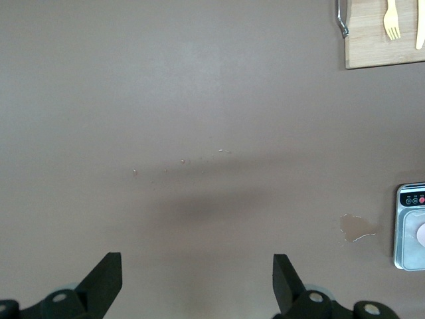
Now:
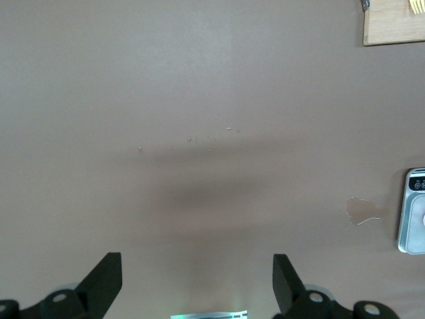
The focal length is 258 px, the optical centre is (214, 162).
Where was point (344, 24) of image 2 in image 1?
[326, 50]
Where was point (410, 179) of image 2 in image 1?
[401, 194]
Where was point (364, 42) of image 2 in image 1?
[346, 66]
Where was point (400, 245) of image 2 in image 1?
[396, 262]
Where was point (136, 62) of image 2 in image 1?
[130, 90]
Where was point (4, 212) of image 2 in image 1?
[2, 237]
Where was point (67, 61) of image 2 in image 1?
[65, 91]
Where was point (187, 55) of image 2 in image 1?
[179, 82]
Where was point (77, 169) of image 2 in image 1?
[74, 193]
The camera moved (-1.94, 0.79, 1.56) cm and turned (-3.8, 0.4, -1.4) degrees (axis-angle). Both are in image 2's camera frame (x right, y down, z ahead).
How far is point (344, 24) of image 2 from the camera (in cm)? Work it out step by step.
Match in image 1: (326, 50)
Lens distortion: small
With the camera's turn undone = (326, 50) rotated by (3.8, -0.4, 1.4) degrees = (330, 32)
Shift in x = 330 - 344 = -14 px
Pixels from centre = 330 - 214 = 116 px
Depth = (focal length * move right - pixels from centre * move ahead) / shift = (258 * (-1.94) - 116 * 1.56) / (-14) = (-500.52 - 180.96) / (-14) = -681.48 / (-14) = 48.7 cm
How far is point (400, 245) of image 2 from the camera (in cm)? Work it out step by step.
Match in image 1: (396, 262)
Lens distortion: small
With the camera's turn undone = (396, 262) rotated by (3.8, -0.4, 1.4) degrees = (387, 247)
Shift in x = 387 - 400 = -13 px
Pixels from centre = 387 - 214 = 173 px
Depth = (focal length * move right - pixels from centre * move ahead) / shift = (258 * (-1.94) - 173 * 1.56) / (-13) = (-500.52 - 269.88) / (-13) = -770.4 / (-13) = 59.3 cm
